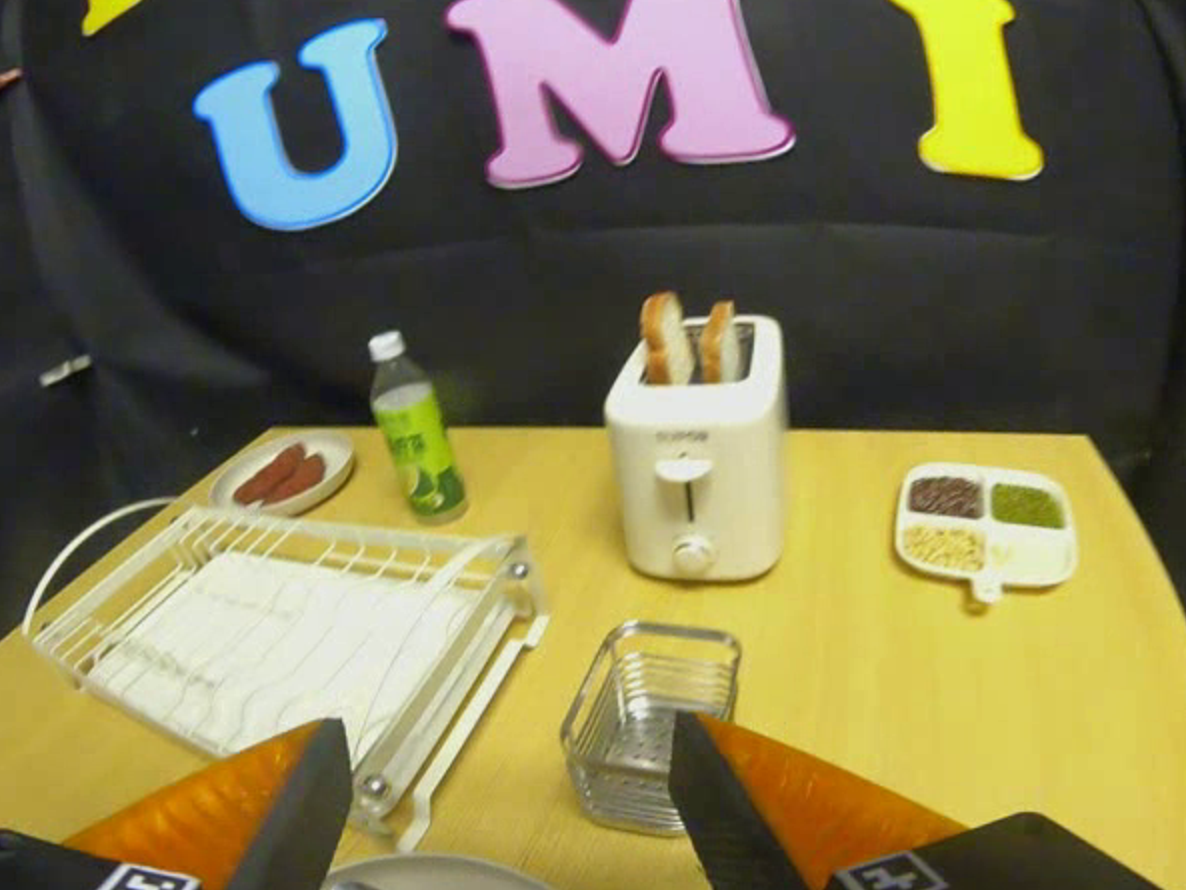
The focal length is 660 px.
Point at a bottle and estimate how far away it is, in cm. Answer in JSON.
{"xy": [403, 393], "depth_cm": 57.8}
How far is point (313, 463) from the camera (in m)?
0.778
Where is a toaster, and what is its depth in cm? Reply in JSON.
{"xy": [697, 433], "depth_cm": 41.3}
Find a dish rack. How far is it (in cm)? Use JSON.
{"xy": [269, 623], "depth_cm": 53.2}
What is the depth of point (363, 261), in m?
0.789
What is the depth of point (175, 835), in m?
0.084
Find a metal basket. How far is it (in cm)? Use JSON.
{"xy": [661, 673], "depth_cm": 34.6}
